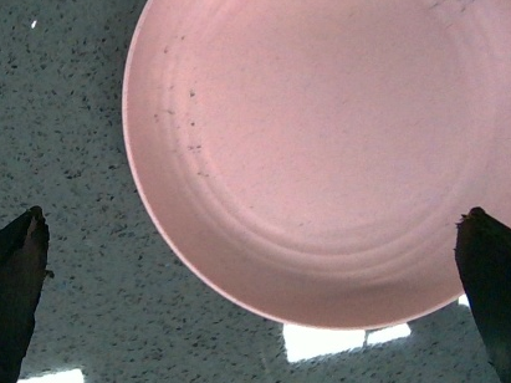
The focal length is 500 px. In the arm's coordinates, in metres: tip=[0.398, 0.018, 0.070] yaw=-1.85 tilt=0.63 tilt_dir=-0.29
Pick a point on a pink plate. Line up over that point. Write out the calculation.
Pink plate: pixel (346, 80)
Spot straight below the gripper: (216, 193)
Error right in the image ≈ 0.071 m
Error up in the image ≈ 0.064 m
Image right, in the arm's axes = (cos(yaw), sin(yaw)) = (cos(-1.85), sin(-1.85)) = (-0.276, -0.961)
Image up, in the arm's axes = (-sin(yaw), cos(yaw)) = (0.961, -0.276)
Move = error right * image right + error up * image up = 0.071 * (-0.276, -0.961) + 0.064 * (0.961, -0.276) = (0.042, -0.086) m
Target = tip + move = (0.398, 0.018) + (0.042, -0.086) = (0.440, -0.068) m
Distance to move = sqrt(0.042^2 + (-0.086)^2) = 0.096 m
Already lined up (within 0.02 m)? 0.096 >= 0.02, so no
